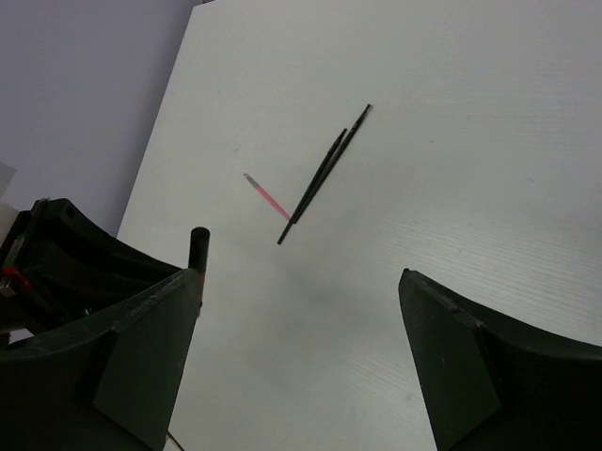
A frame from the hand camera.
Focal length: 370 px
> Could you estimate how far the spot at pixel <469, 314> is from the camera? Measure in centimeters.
9.3 cm
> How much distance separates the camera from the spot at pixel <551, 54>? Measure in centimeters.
31.4 cm
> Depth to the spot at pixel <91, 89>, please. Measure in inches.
27.0 in
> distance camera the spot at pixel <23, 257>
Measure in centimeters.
21.4 cm
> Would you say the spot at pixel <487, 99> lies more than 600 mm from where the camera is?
nope
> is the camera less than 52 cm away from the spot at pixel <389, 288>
yep
